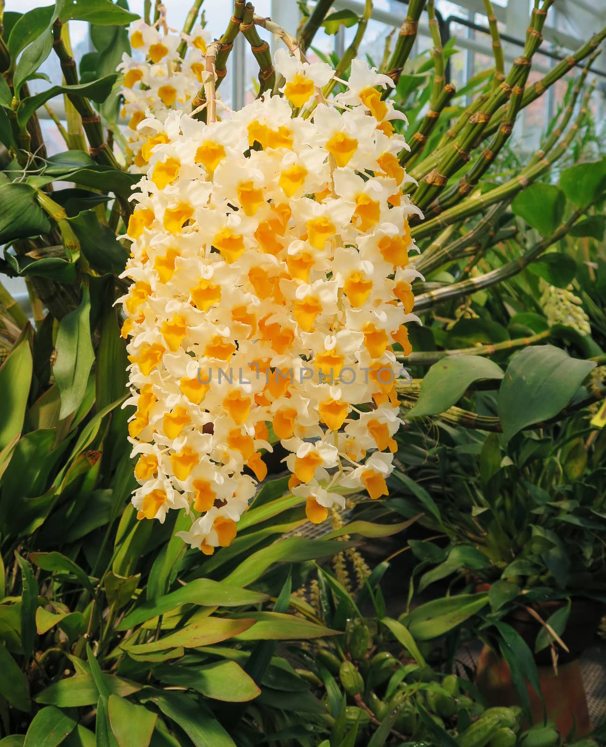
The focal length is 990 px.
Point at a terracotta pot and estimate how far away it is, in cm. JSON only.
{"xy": [552, 691], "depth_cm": 118.2}
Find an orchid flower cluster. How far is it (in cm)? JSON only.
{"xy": [270, 298], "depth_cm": 64.9}
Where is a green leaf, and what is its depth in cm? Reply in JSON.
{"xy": [192, 597], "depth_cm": 82.5}
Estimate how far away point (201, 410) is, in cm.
65.0
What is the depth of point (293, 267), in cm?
63.5
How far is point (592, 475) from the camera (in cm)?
123.6
